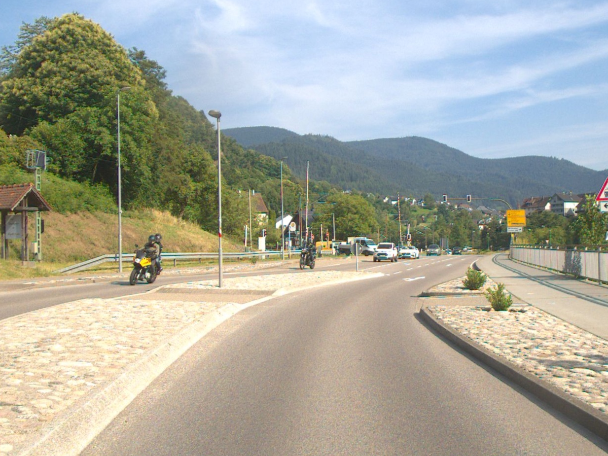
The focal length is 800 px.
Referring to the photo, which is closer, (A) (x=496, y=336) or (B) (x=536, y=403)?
(B) (x=536, y=403)

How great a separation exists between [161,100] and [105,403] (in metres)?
75.6

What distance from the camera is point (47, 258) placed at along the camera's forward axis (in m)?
53.3

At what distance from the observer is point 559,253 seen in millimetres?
33370

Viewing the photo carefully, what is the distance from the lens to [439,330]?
14233 millimetres

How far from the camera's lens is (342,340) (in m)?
13.3

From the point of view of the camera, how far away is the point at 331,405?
288 inches

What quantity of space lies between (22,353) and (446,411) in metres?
5.14

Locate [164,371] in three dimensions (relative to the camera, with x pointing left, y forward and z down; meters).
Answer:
(1.62, 9.38, 1.61)

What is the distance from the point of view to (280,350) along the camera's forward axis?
11.6 meters

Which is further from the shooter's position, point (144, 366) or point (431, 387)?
point (144, 366)

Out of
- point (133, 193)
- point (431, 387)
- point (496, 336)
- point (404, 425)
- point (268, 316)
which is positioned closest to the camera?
point (404, 425)

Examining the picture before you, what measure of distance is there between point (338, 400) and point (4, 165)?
190ft

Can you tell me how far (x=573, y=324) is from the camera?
1441 centimetres

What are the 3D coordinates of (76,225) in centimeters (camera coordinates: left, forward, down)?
(1717, 6098, -18)

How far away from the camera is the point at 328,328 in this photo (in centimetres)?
1543

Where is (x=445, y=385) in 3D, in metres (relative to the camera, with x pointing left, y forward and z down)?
(-1.51, 8.43, 1.60)

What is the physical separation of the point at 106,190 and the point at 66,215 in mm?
15962

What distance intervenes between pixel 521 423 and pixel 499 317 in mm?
9227

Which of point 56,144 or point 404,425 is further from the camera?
point 56,144

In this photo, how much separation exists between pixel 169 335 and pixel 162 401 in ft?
15.4

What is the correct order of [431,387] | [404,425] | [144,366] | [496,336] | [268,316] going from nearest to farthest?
[404,425]
[431,387]
[144,366]
[496,336]
[268,316]

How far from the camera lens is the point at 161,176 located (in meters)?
75.9
